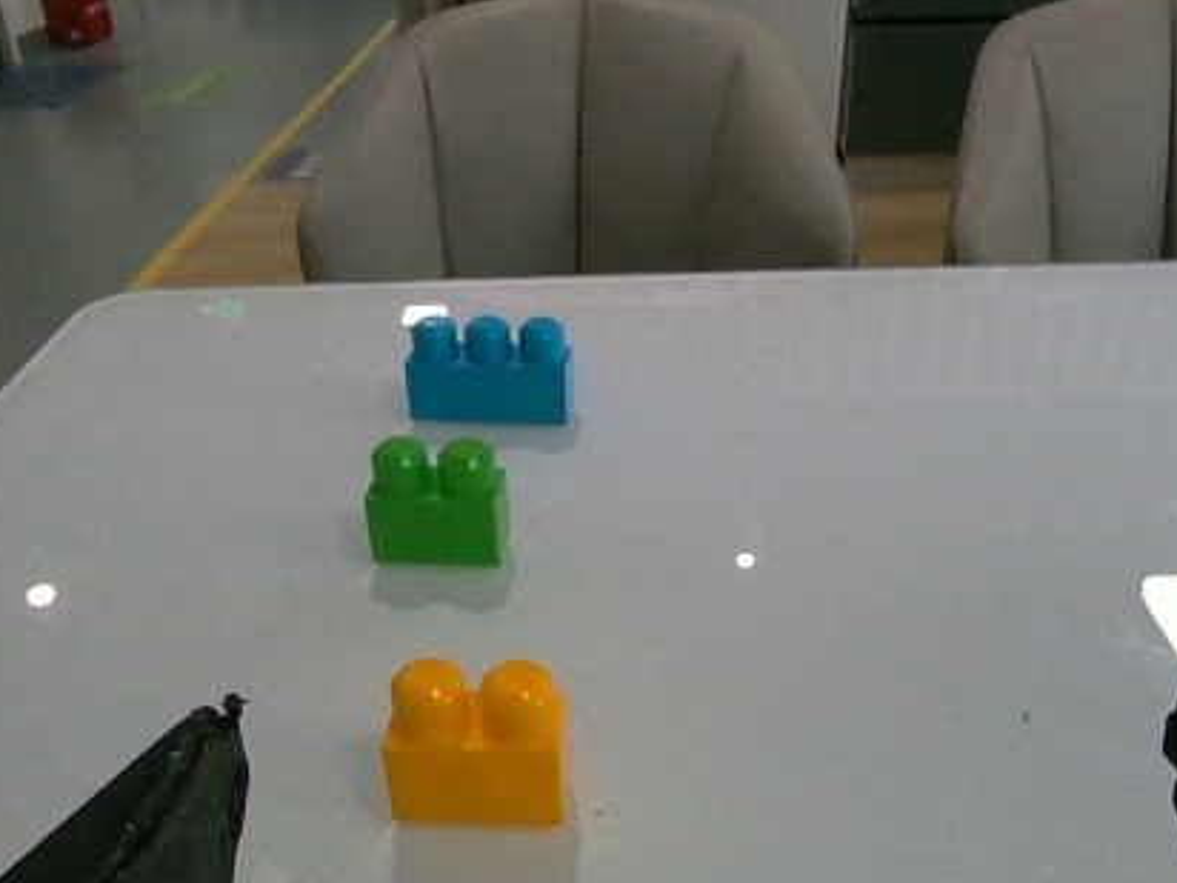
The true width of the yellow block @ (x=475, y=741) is 6.5 centimeters.
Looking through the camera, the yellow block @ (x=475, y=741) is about 40.2 centimeters away.
